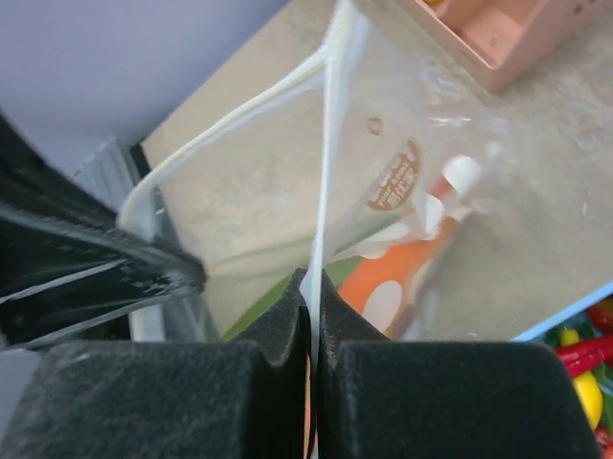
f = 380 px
What is the true 3D distance from the spot at pixel x=227, y=201 to the spot at pixel x=507, y=257? A rough figure will do.
Roughly 319 mm.

Depth estimate for the spot at pixel x=507, y=257, please. A rough figure will do.
Roughly 329 mm.

How far from the camera would you say the spot at pixel x=323, y=297 is? A rough figure will do.
Roughly 108 mm.

nearer the camera? the spot at pixel x=112, y=382 or the spot at pixel x=68, y=149
The spot at pixel x=112, y=382.

